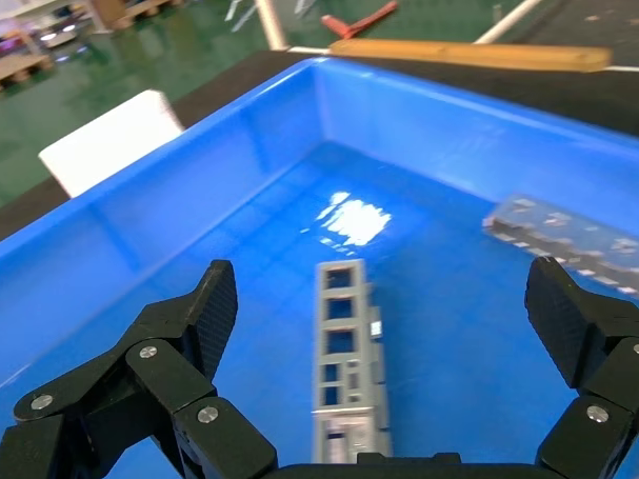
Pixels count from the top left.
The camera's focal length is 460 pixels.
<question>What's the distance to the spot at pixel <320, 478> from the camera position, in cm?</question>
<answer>7.0 centimetres.</answer>
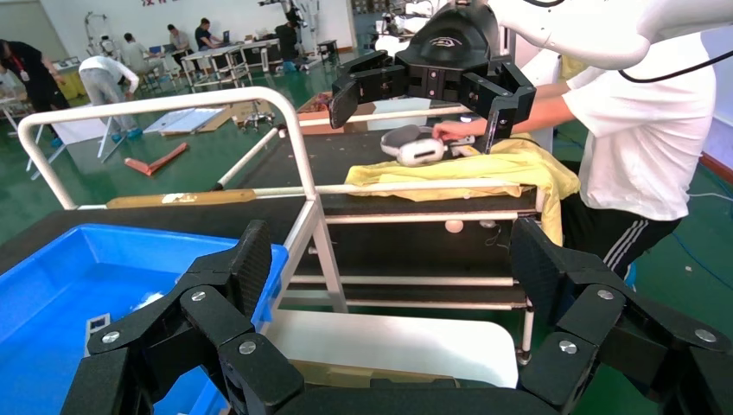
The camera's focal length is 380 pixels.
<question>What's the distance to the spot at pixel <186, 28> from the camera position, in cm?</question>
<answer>577.8 centimetres.</answer>
